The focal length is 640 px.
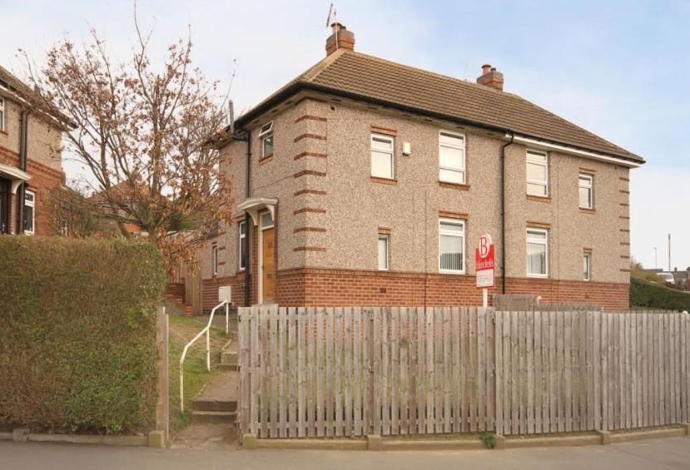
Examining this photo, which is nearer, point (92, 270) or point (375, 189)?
point (92, 270)

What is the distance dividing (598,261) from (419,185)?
7.57m

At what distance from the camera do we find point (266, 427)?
740cm

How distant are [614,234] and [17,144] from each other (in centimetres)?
1910

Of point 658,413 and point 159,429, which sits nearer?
point 159,429

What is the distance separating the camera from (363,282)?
15.5 m

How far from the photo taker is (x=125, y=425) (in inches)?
286

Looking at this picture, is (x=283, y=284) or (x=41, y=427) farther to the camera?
(x=283, y=284)

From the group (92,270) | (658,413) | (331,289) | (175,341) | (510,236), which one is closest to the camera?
(92,270)

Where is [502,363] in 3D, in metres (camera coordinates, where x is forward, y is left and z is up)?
(8.15, -2.00, -1.64)

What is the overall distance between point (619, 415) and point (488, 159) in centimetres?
1067

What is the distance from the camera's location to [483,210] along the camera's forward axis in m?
18.0

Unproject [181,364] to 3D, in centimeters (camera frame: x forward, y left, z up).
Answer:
(854, 218, -174)

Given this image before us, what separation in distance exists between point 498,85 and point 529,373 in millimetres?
16626

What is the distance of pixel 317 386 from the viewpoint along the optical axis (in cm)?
753

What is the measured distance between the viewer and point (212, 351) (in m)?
12.6

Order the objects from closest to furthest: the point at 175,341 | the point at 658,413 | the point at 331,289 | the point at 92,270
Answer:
the point at 92,270, the point at 658,413, the point at 175,341, the point at 331,289

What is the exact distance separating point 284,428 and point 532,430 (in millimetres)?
3181

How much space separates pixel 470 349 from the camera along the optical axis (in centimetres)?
807

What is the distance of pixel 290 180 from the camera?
51.3 feet

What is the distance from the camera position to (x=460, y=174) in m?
17.8

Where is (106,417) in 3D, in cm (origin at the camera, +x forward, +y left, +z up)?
(716, 269, -205)

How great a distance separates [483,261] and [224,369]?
487 centimetres
